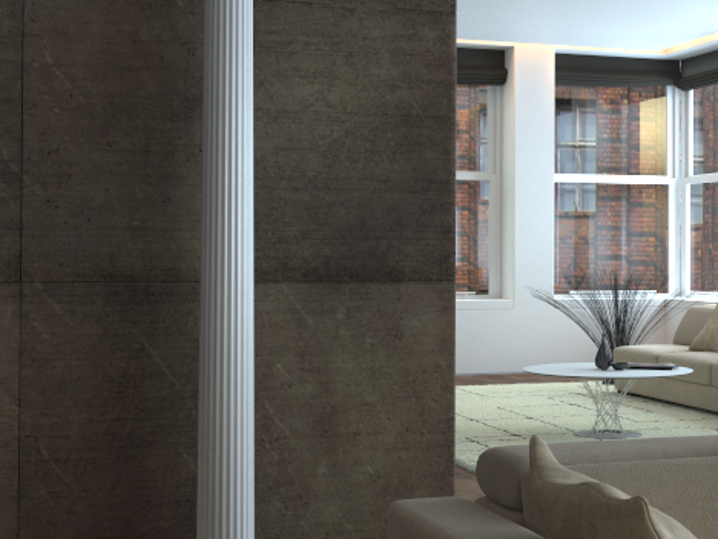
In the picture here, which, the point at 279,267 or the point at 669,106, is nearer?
the point at 279,267

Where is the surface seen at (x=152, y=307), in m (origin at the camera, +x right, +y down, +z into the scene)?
(-0.71, 0.13, 4.81)

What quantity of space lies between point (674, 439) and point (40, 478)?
8.32 feet

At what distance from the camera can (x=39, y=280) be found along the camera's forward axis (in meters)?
4.72

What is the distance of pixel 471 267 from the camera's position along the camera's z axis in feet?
41.4

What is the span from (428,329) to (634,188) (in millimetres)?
8366

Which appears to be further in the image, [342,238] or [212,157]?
[342,238]

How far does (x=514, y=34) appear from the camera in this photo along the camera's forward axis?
38.3 ft

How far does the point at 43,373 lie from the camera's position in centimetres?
473

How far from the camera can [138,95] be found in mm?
4790

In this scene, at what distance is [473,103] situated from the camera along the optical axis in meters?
12.6

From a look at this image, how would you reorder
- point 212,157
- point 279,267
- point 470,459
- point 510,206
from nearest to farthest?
point 212,157 < point 279,267 < point 470,459 < point 510,206

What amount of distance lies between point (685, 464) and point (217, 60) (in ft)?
8.00

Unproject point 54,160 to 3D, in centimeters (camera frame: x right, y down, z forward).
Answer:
(-102, -37, 472)

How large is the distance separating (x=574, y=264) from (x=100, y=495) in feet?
28.3

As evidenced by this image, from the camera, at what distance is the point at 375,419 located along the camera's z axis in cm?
502

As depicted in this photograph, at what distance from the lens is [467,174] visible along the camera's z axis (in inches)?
495

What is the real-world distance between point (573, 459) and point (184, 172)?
8.04 ft

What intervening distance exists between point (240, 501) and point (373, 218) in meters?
1.13

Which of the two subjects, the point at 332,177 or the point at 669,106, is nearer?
the point at 332,177

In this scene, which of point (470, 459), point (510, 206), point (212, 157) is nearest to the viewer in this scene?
point (212, 157)

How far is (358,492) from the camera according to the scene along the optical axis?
501cm

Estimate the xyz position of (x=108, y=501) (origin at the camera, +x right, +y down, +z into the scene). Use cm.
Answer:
(-85, 79, 479)
